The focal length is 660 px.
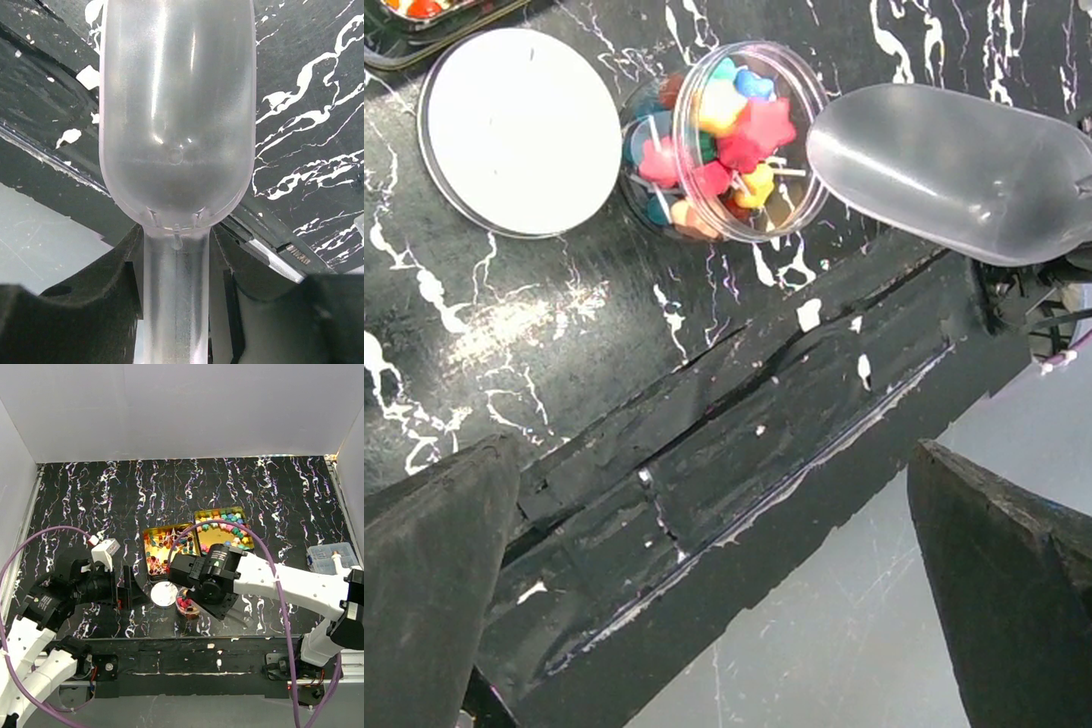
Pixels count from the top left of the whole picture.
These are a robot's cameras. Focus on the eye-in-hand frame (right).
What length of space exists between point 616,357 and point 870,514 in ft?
0.737

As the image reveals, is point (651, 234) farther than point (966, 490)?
Yes

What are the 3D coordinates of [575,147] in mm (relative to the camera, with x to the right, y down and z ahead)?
(-65, -93, 281)

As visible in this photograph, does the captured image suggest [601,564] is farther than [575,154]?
Yes

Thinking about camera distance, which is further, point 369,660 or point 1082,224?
point 1082,224

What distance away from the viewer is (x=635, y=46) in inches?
12.00

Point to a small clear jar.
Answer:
(727,136)

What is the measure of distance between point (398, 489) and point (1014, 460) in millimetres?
538

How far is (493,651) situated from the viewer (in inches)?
11.83

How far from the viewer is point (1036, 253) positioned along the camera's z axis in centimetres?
25.5

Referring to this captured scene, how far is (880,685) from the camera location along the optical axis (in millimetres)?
477

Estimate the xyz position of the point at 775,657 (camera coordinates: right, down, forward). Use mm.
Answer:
(30, 184, 408)

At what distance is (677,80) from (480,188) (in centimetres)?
9.8

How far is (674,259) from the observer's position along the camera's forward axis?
0.332 metres

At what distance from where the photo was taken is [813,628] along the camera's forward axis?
426 mm

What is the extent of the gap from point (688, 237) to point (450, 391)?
5.41 inches

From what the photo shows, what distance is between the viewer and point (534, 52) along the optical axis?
0.267m

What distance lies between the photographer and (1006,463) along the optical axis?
0.545 metres
